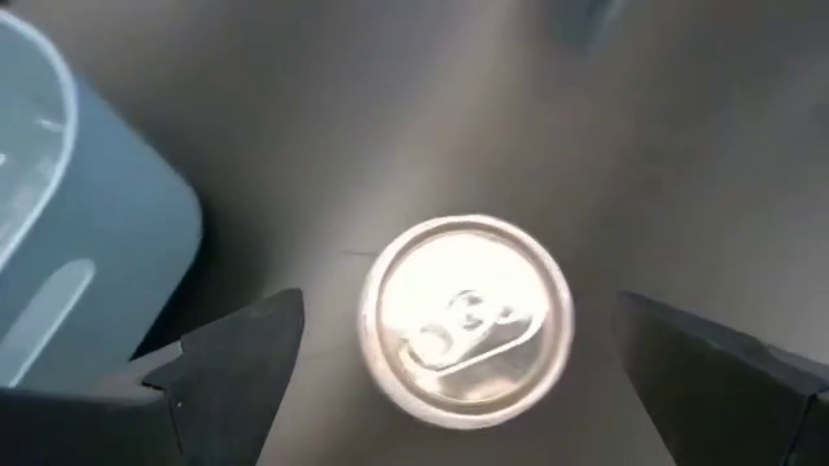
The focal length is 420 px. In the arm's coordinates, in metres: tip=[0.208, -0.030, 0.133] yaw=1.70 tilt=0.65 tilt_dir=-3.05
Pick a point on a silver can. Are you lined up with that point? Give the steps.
Silver can: at (468, 325)
Spot straight below the gripper: (433, 340)
Offset right in the image ≈ 0.019 m
Offset up in the image ≈ 0.008 m
Image right, in the arm's axes = (cos(yaw), sin(yaw)) = (cos(1.70), sin(1.70)) = (-0.129, 0.992)
Image up, in the arm's axes = (-sin(yaw), cos(yaw)) = (-0.992, -0.129)
Move = offset right · image right + offset up · image up = 0.019 · (-0.129, 0.992) + 0.008 · (-0.992, -0.129) = (-0.010, 0.018) m
Target = tip + move = (0.208, -0.030) + (-0.010, 0.018) = (0.198, -0.012) m
Length of the move = √((-0.010)² + 0.018²) = 0.021 m
Lined up (within 0.02 m)? 0.021 ≥ 0.02, so no
